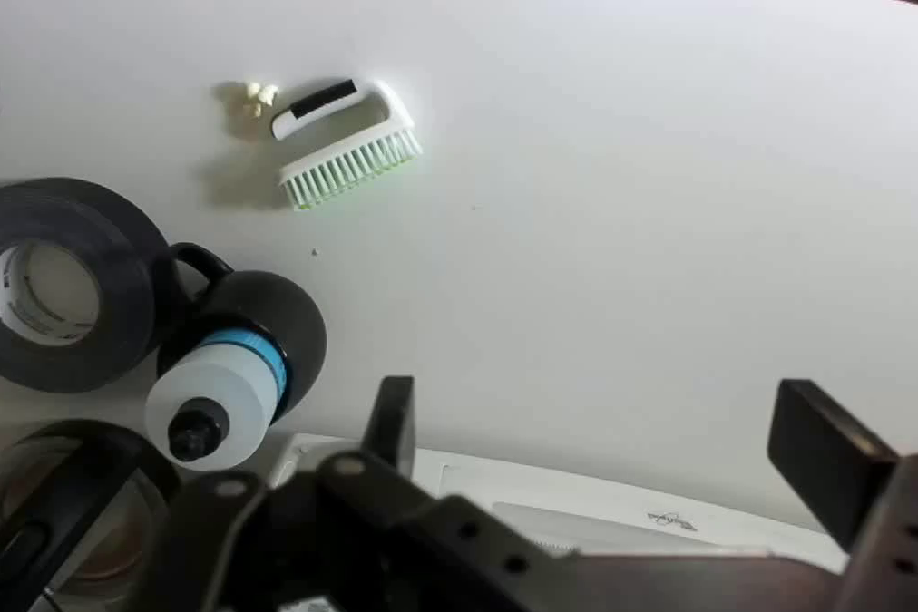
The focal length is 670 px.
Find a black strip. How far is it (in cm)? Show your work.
Location: (337, 92)
Opposite edges: (291, 112), (354, 84)
Size in the image = √((354 - 291)² + (112 - 84)²) = 69 px
Real size ≈ 4.8 cm
Depth = focal length · real size / size in the image = 670 · 4.8 / 69 = 46.6 cm
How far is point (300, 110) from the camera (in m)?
0.459
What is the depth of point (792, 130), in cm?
48.4
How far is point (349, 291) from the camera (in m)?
0.524
